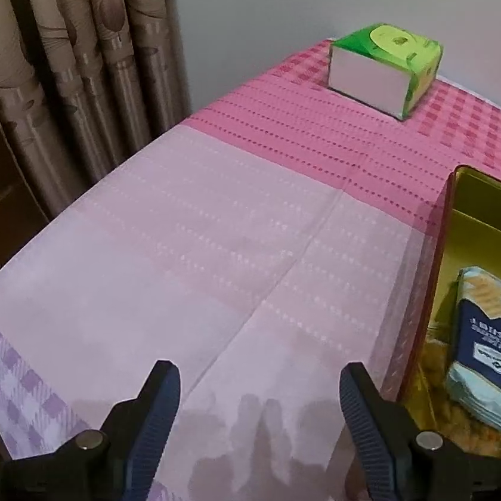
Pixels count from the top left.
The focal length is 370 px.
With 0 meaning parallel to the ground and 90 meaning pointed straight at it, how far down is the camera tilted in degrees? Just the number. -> 54
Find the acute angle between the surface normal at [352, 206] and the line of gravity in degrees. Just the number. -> 0
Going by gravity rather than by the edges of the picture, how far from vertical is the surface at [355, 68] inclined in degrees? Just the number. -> 1
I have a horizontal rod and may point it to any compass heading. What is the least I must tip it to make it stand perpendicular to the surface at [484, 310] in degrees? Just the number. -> 71
